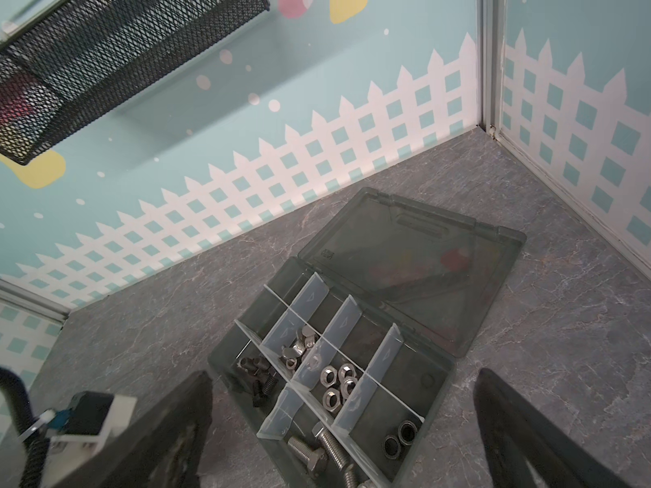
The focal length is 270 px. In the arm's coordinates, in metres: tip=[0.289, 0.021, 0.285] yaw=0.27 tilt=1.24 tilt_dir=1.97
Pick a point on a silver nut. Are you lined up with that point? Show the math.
Silver nut: at (329, 375)
Spot straight below the gripper: (438, 465)
Error right in the image ≈ -0.123 m
Error up in the image ≈ 0.096 m
Image right, in the arm's axes = (cos(yaw), sin(yaw)) = (cos(0.27), sin(0.27)) = (0.964, 0.267)
Image up, in the arm's axes = (-sin(yaw), cos(yaw)) = (-0.267, 0.964)
Move = error right · image right + error up · image up = -0.123 · (0.964, 0.267) + 0.096 · (-0.267, 0.964) = (-0.144, 0.060) m
New position = tip + move = (0.289, 0.021) + (-0.144, 0.060) = (0.145, 0.081) m
Distance to move = √((-0.144)² + 0.060²) = 0.156 m
Lined up (within 0.02 m)? 0.156 ≥ 0.02, so no
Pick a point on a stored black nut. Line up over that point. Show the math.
Stored black nut: at (391, 446)
Spot straight below the gripper: (438, 465)
Error right in the image ≈ -0.046 m
Error up in the image ≈ 0.018 m
Image right, in the arm's axes = (cos(yaw), sin(yaw)) = (cos(0.27), sin(0.27)) = (0.964, 0.267)
Image up, in the arm's axes = (-sin(yaw), cos(yaw)) = (-0.267, 0.964)
Move = error right · image right + error up · image up = -0.046 · (0.964, 0.267) + 0.018 · (-0.267, 0.964) = (-0.049, 0.005) m
New position = tip + move = (0.289, 0.021) + (-0.049, 0.005) = (0.240, 0.026) m
Distance to move = √((-0.049)² + 0.005²) = 0.049 m
Lined up before the move (within 0.02 m)? 0.049 ≥ 0.02, so no
